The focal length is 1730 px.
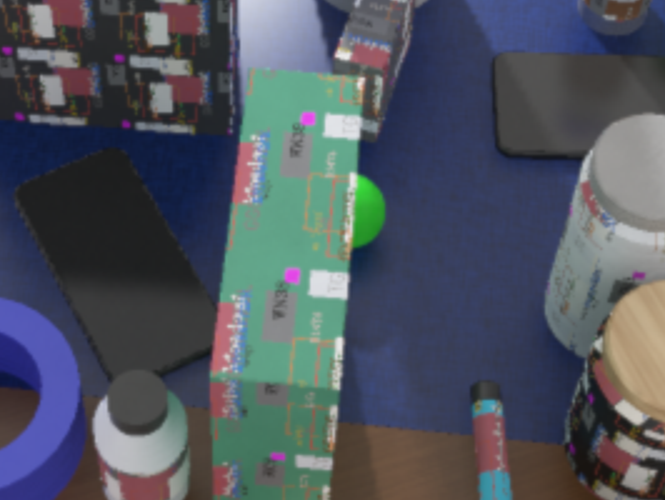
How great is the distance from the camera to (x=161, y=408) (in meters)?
0.843

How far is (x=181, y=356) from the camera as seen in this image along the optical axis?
37.64 inches

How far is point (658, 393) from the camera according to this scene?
0.833m

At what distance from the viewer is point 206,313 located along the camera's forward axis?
97.1 centimetres

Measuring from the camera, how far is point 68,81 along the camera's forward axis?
3.300 feet

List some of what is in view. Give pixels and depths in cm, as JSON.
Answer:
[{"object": "phone", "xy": [118, 266], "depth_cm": 98.4}, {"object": "box", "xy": [283, 318], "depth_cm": 73.9}]

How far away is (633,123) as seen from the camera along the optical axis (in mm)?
875

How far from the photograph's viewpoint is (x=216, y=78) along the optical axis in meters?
0.996

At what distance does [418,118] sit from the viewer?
1.058 meters
